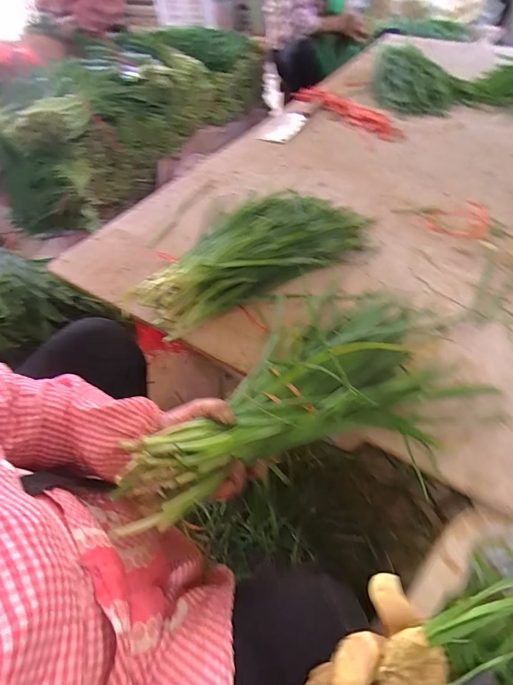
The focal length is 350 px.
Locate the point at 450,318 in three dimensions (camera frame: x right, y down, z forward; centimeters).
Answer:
(28.8, -3.6, 51.4)

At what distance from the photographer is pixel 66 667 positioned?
0.168 meters

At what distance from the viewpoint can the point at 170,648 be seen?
271mm

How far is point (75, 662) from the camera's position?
173 mm

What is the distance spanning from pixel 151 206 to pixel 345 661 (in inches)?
31.55

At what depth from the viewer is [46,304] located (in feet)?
2.581

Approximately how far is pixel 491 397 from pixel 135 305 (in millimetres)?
540

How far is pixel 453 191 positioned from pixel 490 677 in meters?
0.807

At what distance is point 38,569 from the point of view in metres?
0.174

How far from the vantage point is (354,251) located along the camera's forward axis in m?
0.632

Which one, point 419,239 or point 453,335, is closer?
point 453,335

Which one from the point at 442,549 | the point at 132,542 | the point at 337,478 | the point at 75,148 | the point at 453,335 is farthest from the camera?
the point at 75,148

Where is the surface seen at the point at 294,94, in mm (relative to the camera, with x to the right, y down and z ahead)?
(126, -812, 1138)

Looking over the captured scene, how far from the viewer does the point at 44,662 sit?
0.159 meters

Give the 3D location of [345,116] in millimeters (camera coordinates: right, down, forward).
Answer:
(251, -640, 980)

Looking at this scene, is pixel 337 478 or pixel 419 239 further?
pixel 337 478

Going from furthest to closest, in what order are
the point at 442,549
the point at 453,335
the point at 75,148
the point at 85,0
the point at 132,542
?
the point at 85,0
the point at 75,148
the point at 453,335
the point at 442,549
the point at 132,542

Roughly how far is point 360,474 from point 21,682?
28.23 inches

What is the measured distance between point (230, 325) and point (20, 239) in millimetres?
1260

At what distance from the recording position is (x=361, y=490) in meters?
0.756

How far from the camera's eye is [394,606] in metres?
0.205

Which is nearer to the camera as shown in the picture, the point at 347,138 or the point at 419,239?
the point at 419,239

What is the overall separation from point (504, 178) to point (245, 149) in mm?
615
